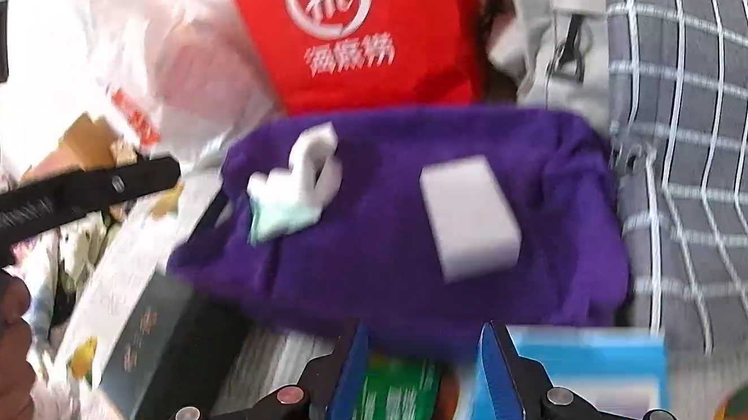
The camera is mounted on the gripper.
To describe the white sponge block at pixel (471, 216) compared to the purple cloth tray at pixel (367, 262) in real life, which word is accurate, bigger or smaller? smaller
Which of the white sponge block at pixel (471, 216) or the purple cloth tray at pixel (367, 262) would a compact lightbox less easily hold for photographing? the purple cloth tray
